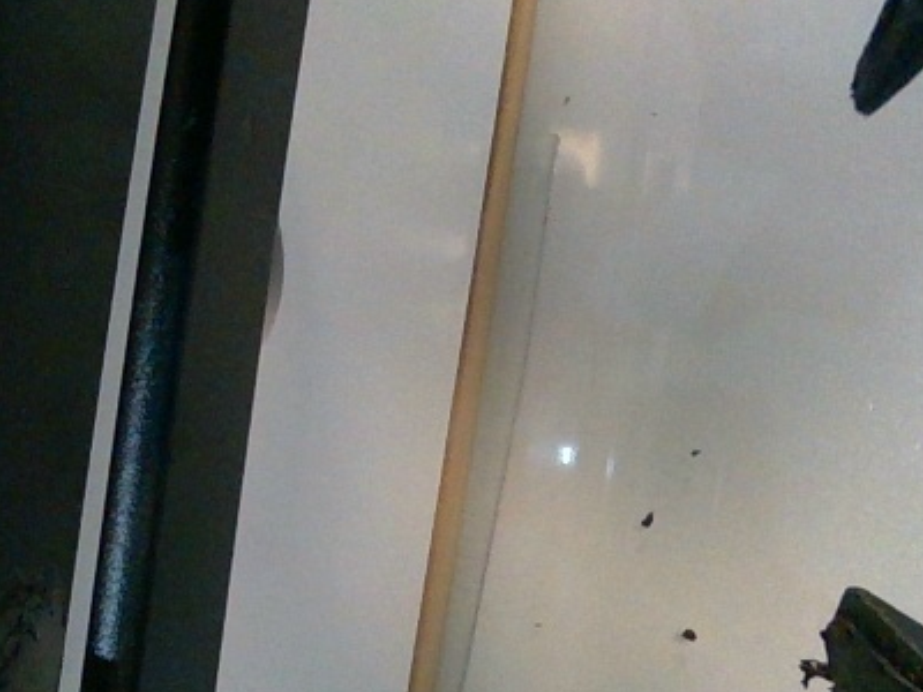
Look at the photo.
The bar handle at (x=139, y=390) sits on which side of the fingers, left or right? left
